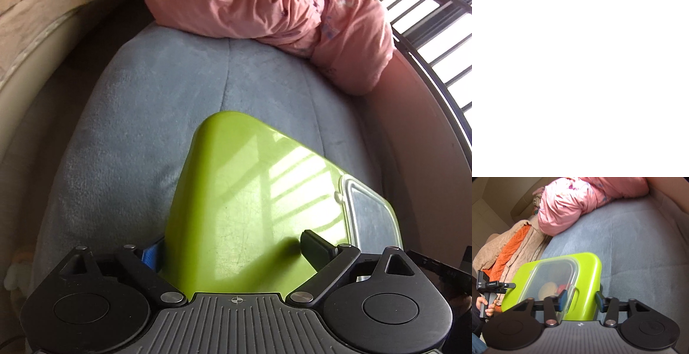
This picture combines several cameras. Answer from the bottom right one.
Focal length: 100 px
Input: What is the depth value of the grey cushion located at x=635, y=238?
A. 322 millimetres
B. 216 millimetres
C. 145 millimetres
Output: A. 322 millimetres
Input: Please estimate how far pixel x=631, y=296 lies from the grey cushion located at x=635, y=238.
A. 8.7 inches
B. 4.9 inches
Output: A. 8.7 inches
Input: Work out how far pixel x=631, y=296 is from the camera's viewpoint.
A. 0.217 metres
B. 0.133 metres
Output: A. 0.217 metres
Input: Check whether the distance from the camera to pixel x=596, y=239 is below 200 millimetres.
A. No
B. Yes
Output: A. No
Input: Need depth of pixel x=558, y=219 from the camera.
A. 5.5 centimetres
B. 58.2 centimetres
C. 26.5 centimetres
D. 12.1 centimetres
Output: B. 58.2 centimetres
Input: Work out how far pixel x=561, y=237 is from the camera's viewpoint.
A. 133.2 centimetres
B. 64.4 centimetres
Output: B. 64.4 centimetres
